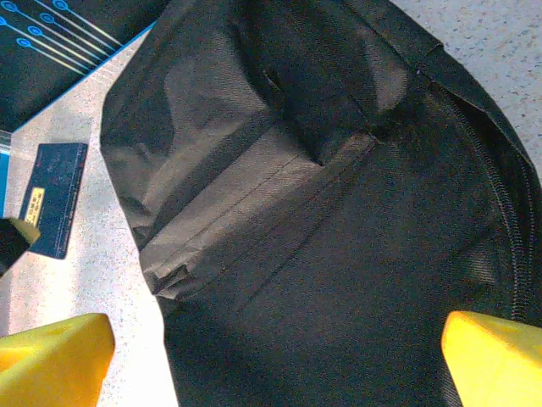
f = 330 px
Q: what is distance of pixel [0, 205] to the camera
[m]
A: Estimated at 0.677 m.
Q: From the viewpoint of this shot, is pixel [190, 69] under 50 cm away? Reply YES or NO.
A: YES
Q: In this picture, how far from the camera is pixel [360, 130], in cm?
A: 21.6 cm, roughly.
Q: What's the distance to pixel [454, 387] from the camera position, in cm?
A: Depth: 16.5 cm.
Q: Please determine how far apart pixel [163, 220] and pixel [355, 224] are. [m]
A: Roughly 0.173 m.
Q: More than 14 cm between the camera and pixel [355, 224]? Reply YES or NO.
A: YES
